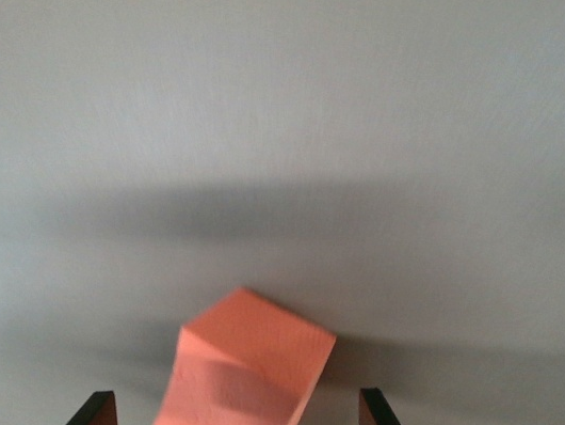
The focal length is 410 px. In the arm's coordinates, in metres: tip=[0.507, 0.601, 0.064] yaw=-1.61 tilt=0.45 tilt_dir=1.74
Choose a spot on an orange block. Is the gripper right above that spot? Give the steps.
Orange block: pixel (242, 405)
Spot straight below the gripper: (246, 389)
Error right in the picture ≈ -0.002 m
Error up in the picture ≈ -0.007 m
Picture right, in the arm's axes = (cos(yaw), sin(yaw)) = (cos(-1.61), sin(-1.61)) = (-0.039, -0.999)
Picture up, in the arm's axes = (-sin(yaw), cos(yaw)) = (0.999, -0.039)
Move = error right × picture right + error up × picture up = -0.002 × (-0.039, -0.999) + (-0.007) × (0.999, -0.039) = (-0.007, 0.002) m
Goal = tip + move = (0.507, 0.601) + (-0.007, 0.002) = (0.500, 0.603) m
Length of the move = √((-0.007)² + 0.002²) = 0.007 m
Lined up (within 0.02 m)? 0.007 < 0.02, so yes
